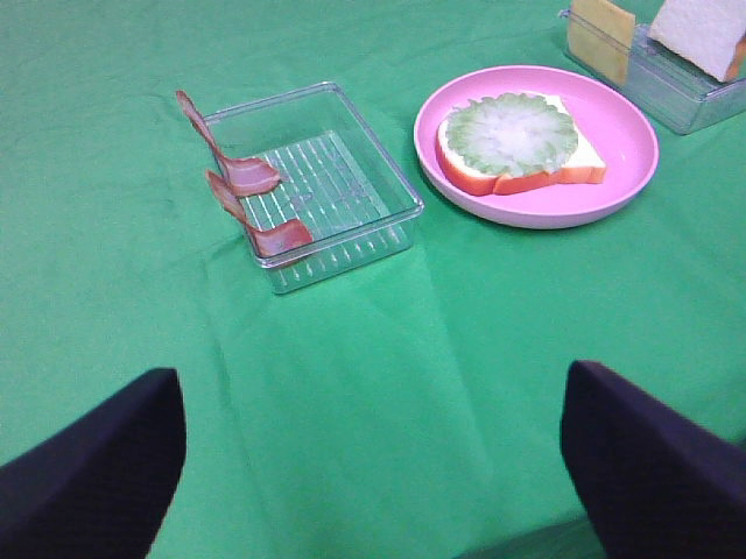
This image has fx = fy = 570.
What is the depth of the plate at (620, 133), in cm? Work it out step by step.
True span: about 20.7 cm
Edge pixels: (414, 140), (658, 154)
Apparent span = sqrt((658 - 414)^2 + (154 - 140)^2) = 244 px
Distance = focal length * true span / apparent span = 570 * 20.7 / 244 = 48.4 cm
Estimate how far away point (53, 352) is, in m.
0.418
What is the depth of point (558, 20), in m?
0.700
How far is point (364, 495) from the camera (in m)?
0.346
